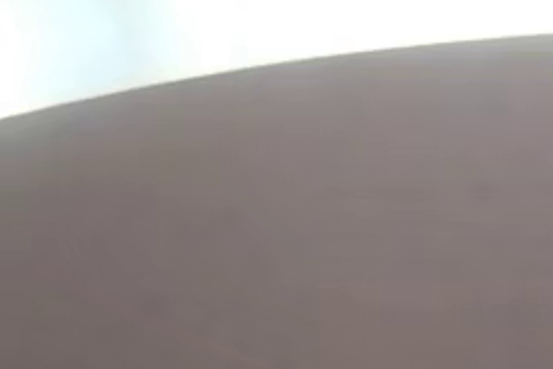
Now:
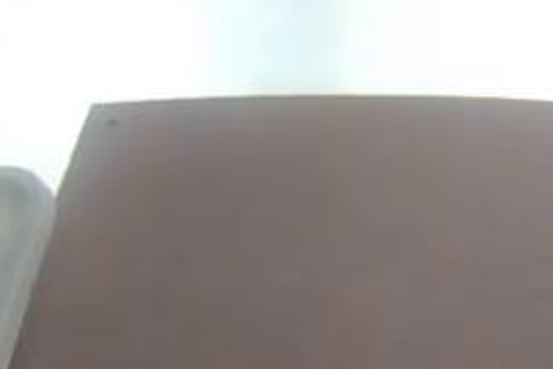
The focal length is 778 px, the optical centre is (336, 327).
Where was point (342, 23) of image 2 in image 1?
[161, 20]
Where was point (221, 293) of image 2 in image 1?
[38, 324]
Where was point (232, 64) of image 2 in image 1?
[53, 85]
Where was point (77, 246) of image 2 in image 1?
out of view
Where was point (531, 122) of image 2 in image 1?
[373, 79]
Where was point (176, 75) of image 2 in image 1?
out of view
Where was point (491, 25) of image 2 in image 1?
out of view
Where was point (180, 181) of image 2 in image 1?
out of view
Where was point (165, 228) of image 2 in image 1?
out of view
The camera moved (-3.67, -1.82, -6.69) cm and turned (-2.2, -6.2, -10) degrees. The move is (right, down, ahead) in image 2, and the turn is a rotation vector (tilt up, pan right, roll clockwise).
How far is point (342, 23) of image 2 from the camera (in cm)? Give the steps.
Match in image 1: (161, 20)
Lens distortion: too large to triangulate
Depth ≈ 65.1 cm
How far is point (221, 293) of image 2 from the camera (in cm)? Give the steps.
Match in image 1: (38, 324)
Lens distortion: too large to triangulate
Depth ≈ 44.0 cm
